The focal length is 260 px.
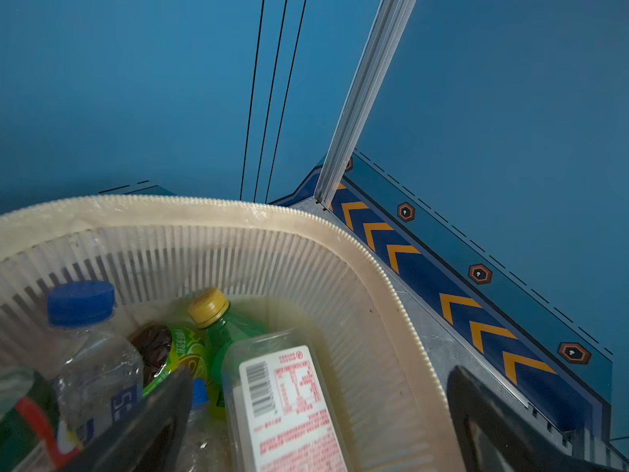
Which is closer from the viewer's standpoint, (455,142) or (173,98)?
(173,98)

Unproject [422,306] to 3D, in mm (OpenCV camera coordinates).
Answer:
(244, 147, 589)

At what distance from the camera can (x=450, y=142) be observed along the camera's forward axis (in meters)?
0.503

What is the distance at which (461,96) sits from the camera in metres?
0.464

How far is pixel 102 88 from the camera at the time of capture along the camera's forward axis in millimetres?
278

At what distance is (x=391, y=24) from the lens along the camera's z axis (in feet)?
1.581

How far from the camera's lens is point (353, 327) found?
8.45 inches

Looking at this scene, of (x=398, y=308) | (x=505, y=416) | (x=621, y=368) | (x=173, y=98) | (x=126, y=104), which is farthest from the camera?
(x=621, y=368)

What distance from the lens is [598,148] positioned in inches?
14.62

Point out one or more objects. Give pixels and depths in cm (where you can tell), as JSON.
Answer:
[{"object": "blue-capped clear bottle", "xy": [88, 352]}, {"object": "yellow-capped green bottle", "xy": [218, 326], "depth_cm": 23.1}, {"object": "white-and-red-labelled bottle", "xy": [287, 408]}]

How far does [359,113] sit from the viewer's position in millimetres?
592

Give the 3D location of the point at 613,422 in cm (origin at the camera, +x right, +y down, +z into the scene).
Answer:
(54.9, 31.9, 47.4)

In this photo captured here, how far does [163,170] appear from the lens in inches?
15.27

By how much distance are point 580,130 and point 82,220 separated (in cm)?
59.0

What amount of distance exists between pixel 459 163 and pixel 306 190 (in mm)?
374

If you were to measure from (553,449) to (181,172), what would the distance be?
17.93 inches

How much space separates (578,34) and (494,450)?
519 mm

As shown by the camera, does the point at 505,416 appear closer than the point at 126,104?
Yes
